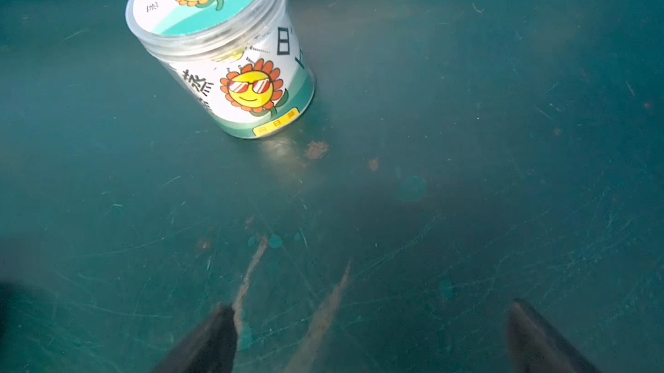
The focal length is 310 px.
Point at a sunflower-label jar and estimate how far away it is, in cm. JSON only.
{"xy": [218, 38], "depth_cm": 15.4}
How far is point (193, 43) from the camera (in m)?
0.152
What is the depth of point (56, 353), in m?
0.167
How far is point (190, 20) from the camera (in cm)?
15.4
